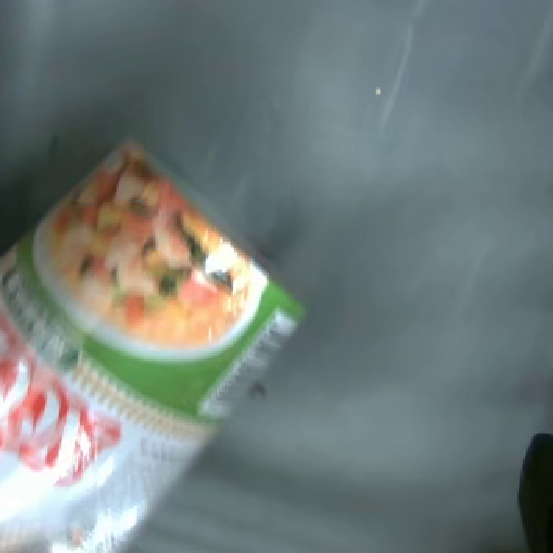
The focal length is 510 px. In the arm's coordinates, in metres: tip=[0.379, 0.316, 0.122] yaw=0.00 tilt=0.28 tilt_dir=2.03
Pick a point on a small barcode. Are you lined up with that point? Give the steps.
Small barcode: at (246, 372)
Going straight down, the gripper lands at: (261, 382)
Offset right in the image ~ -0.004 m
Offset up in the image ~ 0.002 m
Image right, in the arm's axes = (cos(yaw), sin(yaw)) = (cos(0.00), sin(0.00)) = (1.000, 0.000)
Image up, in the arm's axes = (-sin(yaw), cos(yaw)) = (0.000, 1.000)
Move = offset right * image right + offset up * image up = -0.004 * (1.000, 0.000) + 0.002 * (0.000, 1.000) = (-0.004, 0.002) m
Goal = tip + move = (0.379, 0.316) + (-0.004, 0.002) = (0.375, 0.318) m
Distance to move = sqrt((-0.004)**2 + 0.002**2) = 0.004 m
Lined up (within 0.02 m)? 0.004 < 0.02, so yes
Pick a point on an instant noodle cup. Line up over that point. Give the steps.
Instant noodle cup: at (89, 358)
Going straight down, the gripper lands at: (261, 382)
Offset right in the image ~ -0.039 m
Offset up in the image ~ 0.010 m
Image right, in the arm's axes = (cos(yaw), sin(yaw)) = (cos(0.00), sin(0.00)) = (1.000, 0.000)
Image up, in the arm's axes = (-sin(yaw), cos(yaw)) = (0.000, 1.000)
Move = offset right * image right + offset up * image up = -0.039 * (1.000, 0.000) + 0.010 * (0.000, 1.000) = (-0.039, 0.010) m
Goal = tip + move = (0.379, 0.316) + (-0.039, 0.010) = (0.340, 0.326) m
Distance to move = sqrt((-0.039)**2 + 0.010**2) = 0.040 m
Already lined up (within 0.02 m)? 0.040 >= 0.02, so no
